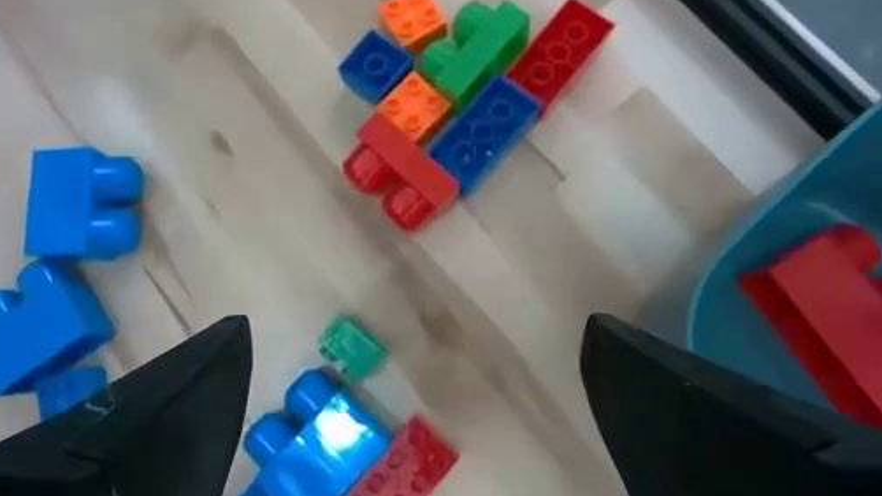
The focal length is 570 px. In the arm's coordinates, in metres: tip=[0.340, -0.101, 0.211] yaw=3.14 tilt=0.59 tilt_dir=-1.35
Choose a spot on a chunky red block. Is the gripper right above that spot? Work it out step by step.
Chunky red block: pixel (844, 315)
Going straight down, the gripper lands at: (450, 362)
Error right in the picture ≈ 0.189 m
Error up in the picture ≈ 0.021 m
Picture right, in the arm's axes = (cos(yaw), sin(yaw)) = (cos(3.14), sin(3.14)) = (-1.000, 0.002)
Picture up, in the arm's axes = (-sin(yaw), cos(yaw)) = (-0.002, -1.000)
Move = error right * picture right + error up * picture up = 0.189 * (-1.000, 0.002) + 0.021 * (-0.002, -1.000) = (-0.189, -0.021) m
Goal = tip + move = (0.340, -0.101) + (-0.189, -0.021) = (0.151, -0.122) m
Distance to move = sqrt((-0.189)^2 + (-0.021)^2) = 0.190 m
Lined up (within 0.02 m)? 0.190 >= 0.02, so no
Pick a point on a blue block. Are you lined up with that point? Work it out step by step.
Blue block: pixel (86, 183)
Going straight down, the gripper lands at: (450, 362)
Error right in the picture ≈ -0.207 m
Error up in the picture ≈ 0.101 m
Picture right, in the arm's axes = (cos(yaw), sin(yaw)) = (cos(3.14), sin(3.14)) = (-1.000, 0.002)
Picture up, in the arm's axes = (-sin(yaw), cos(yaw)) = (-0.002, -1.000)
Move = error right * picture right + error up * picture up = -0.207 * (-1.000, 0.002) + 0.101 * (-0.002, -1.000) = (0.207, -0.101) m
Goal = tip + move = (0.340, -0.101) + (0.207, -0.101) = (0.547, -0.202) m
Distance to move = sqrt(0.207^2 + (-0.101)^2) = 0.230 m
Lined up (within 0.02 m)? 0.230 >= 0.02, so no
